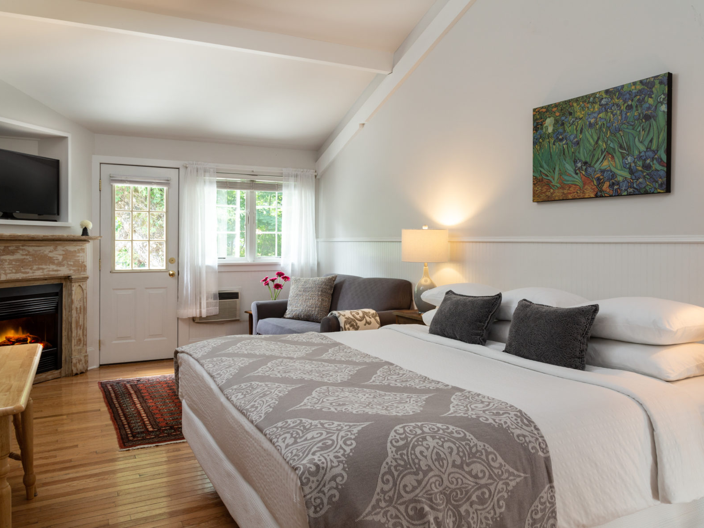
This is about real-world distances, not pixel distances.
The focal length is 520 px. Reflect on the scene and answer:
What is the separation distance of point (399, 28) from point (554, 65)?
1.50 metres

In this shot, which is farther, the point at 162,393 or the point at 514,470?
the point at 162,393

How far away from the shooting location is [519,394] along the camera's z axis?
66.6 inches

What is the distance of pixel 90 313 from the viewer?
495 centimetres

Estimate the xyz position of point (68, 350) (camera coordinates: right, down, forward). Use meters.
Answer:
(-2.51, 0.77, 4.62)

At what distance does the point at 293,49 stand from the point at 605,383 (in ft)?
10.5

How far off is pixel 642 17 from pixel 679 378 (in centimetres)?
166

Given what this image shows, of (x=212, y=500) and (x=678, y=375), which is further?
(x=212, y=500)

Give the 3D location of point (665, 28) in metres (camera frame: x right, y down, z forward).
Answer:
(1.42, -1.07, 2.30)

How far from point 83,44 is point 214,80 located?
0.99m

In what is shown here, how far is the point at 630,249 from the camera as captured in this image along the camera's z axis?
2.48 metres

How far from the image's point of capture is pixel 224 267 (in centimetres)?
559

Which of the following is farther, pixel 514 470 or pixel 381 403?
pixel 381 403

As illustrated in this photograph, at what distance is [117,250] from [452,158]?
3.41 m

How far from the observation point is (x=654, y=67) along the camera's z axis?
2357mm

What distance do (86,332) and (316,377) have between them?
12.1ft

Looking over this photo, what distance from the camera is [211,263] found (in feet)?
17.7

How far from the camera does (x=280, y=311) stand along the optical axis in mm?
4891

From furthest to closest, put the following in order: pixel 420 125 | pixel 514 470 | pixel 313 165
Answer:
pixel 313 165 → pixel 420 125 → pixel 514 470

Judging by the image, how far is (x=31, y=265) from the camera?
13.9ft

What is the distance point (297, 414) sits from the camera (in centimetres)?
150

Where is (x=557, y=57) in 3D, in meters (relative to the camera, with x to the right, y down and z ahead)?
(1.14, -1.14, 2.84)

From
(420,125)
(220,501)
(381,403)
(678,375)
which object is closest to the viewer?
(381,403)
